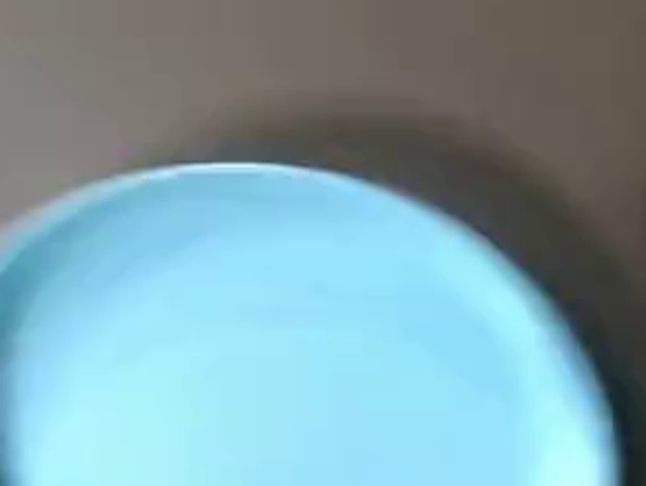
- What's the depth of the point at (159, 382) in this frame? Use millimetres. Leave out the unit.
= 233
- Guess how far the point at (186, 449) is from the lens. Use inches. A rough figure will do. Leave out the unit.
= 9
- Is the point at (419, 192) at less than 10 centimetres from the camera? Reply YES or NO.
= NO
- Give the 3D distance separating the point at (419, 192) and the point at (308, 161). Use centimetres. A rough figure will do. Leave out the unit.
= 3
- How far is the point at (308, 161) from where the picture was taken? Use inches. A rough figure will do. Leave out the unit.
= 9
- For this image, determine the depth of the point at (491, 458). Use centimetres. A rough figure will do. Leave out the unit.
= 23
